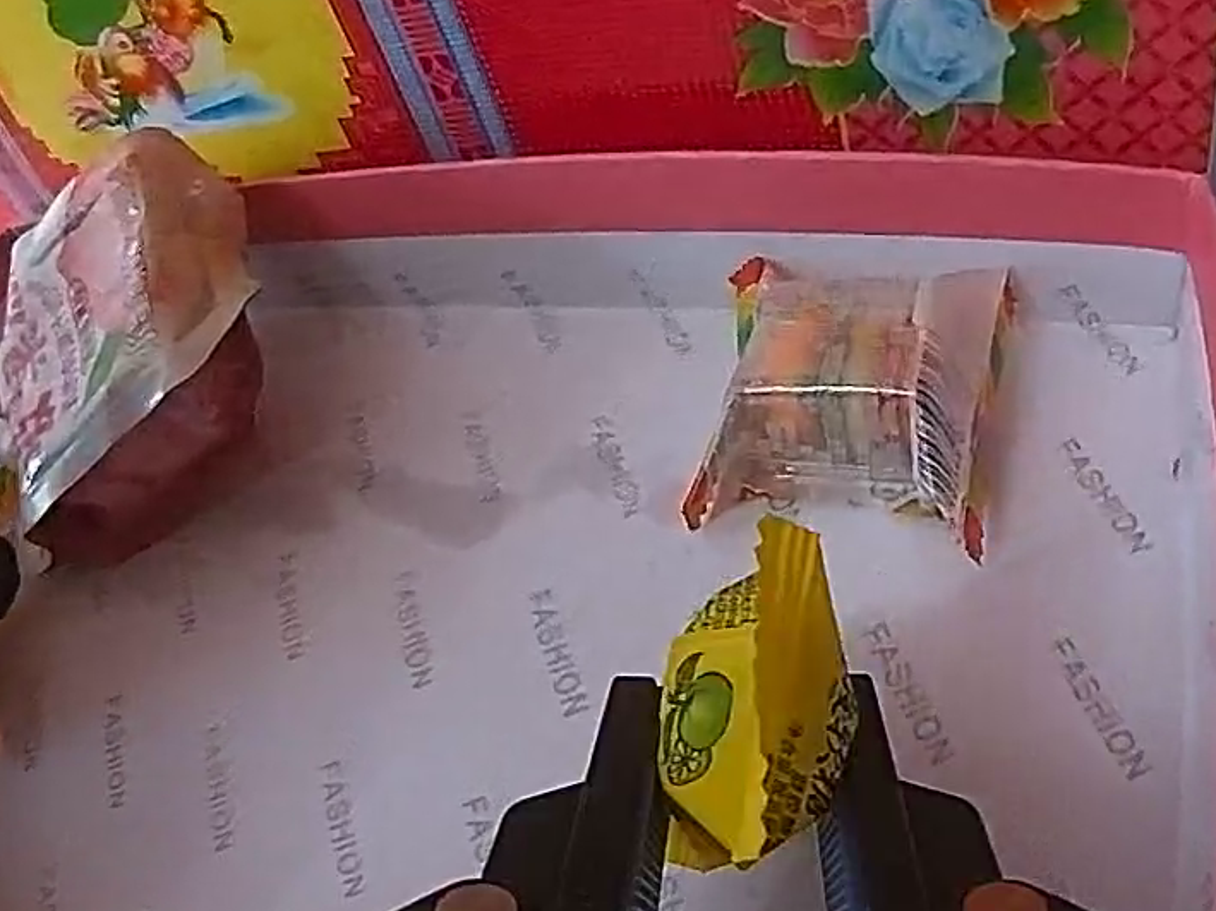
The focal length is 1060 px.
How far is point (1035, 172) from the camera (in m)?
0.159
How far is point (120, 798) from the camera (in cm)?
15.0
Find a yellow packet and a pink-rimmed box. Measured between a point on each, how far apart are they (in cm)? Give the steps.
Yellow packet: pixel (762, 712), depth ≈ 9.5 cm
Pink-rimmed box: pixel (266, 728), depth ≈ 15.5 cm
Difference in the image plane ≈ 8.4 cm
Depth difference = 15.5 - 9.5 = 6.0 cm
Distance = √(difference in the image plane² + depth difference²) = √(8.4² + 6.0²) = 10.3 cm
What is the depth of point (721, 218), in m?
0.182
